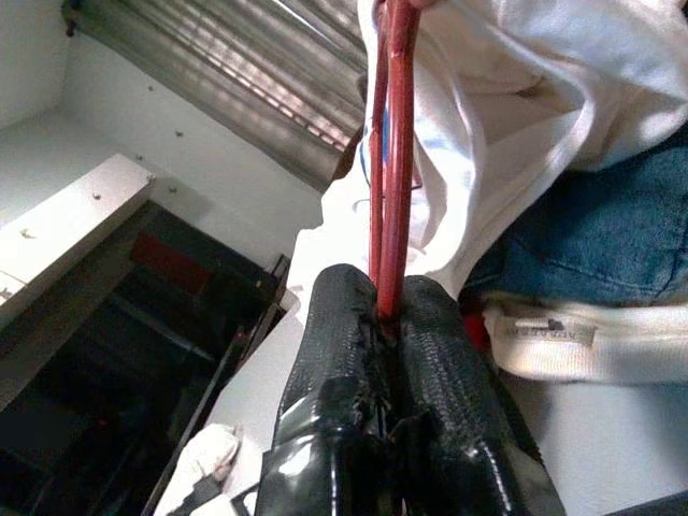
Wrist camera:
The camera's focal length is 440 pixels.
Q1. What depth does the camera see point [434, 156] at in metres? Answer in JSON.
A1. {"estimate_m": 0.180}

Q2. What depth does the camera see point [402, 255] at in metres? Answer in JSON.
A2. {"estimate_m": 0.075}

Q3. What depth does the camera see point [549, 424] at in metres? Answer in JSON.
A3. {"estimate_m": 0.210}

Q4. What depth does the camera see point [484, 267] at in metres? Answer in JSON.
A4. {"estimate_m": 0.236}

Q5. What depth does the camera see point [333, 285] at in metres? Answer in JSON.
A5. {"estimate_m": 0.081}

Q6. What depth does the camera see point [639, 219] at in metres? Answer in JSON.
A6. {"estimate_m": 0.189}

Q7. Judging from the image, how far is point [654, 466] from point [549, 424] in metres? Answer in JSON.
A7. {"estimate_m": 0.050}

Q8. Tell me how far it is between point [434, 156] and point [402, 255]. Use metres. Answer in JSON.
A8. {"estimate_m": 0.116}

